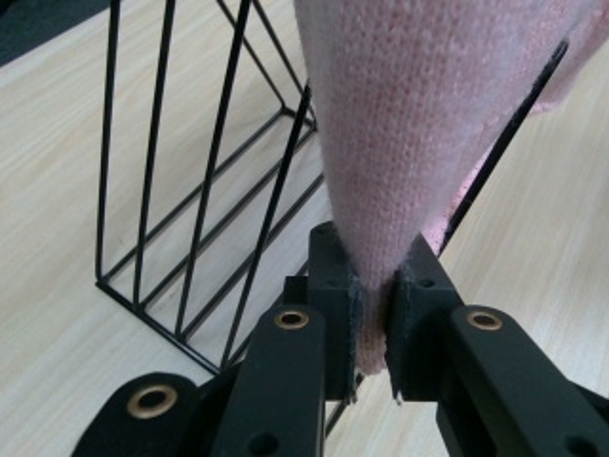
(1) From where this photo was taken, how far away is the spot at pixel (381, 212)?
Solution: 75 mm
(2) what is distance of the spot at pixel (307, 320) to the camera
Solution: 72 mm
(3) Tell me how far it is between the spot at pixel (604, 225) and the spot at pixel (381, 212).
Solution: 301 mm
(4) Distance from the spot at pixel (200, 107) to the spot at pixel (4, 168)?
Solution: 147 mm
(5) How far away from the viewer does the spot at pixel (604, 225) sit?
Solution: 292 mm
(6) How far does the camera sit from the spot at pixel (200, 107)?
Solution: 344 mm
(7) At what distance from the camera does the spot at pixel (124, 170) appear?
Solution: 308 mm
